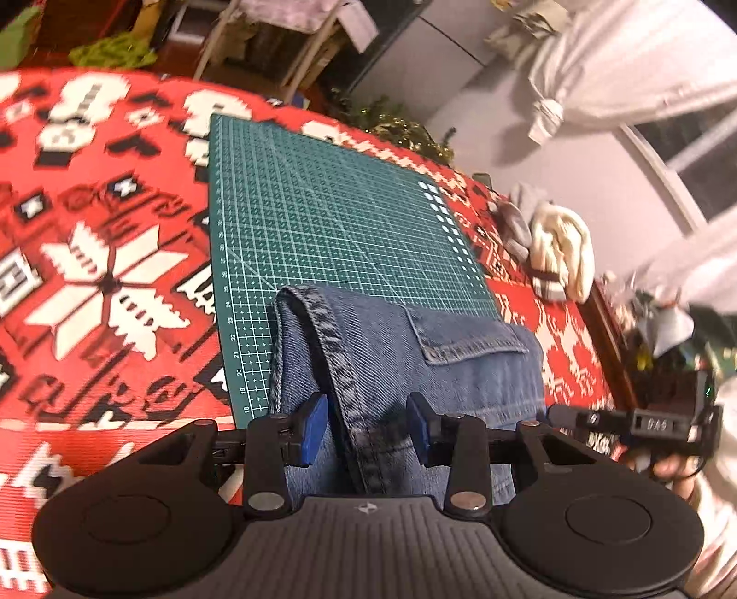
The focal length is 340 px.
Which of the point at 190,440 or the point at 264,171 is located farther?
the point at 264,171

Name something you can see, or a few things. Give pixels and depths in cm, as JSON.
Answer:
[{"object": "flapped pocket", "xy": [465, 337], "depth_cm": 24.3}, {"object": "green mat", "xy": [332, 217], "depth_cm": 27.7}, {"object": "red-and-white patterned cloth", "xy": [102, 258], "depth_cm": 14.8}]

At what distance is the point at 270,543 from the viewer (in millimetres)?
47

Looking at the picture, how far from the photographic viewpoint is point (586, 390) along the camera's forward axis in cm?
45.1

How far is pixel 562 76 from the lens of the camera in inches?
40.39

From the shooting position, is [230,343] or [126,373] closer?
[126,373]

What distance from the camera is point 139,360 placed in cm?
14.3

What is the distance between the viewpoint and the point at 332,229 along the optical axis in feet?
0.886

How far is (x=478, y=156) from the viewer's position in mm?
1553

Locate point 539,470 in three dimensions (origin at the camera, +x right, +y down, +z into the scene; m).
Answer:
(0.038, 0.033, 0.064)

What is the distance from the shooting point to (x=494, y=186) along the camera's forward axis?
151.9 centimetres

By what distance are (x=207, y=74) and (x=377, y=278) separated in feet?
4.530

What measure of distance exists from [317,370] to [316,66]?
164.6cm

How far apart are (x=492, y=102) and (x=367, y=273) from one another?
5.601ft

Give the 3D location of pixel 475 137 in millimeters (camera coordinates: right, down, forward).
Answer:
(555, -952, 1546)

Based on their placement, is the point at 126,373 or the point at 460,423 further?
the point at 126,373

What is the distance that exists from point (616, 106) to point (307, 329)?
5.019ft

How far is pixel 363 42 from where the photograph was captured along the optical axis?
1.170 m
